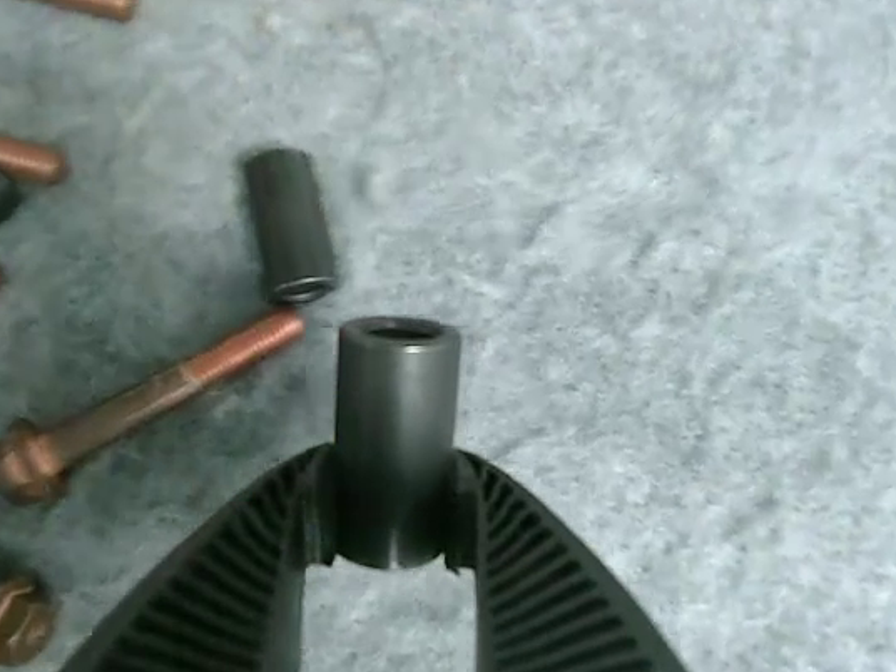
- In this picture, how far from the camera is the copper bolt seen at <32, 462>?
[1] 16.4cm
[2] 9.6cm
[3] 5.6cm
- 1
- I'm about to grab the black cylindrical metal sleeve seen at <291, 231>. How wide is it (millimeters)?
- 17mm.
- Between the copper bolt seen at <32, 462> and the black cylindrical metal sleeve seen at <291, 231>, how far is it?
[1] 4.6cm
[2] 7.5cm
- 2
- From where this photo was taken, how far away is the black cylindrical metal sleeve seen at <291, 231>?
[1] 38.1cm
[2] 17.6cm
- 2
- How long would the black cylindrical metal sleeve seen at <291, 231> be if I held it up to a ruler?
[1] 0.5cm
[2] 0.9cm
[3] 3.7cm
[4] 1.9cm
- 3
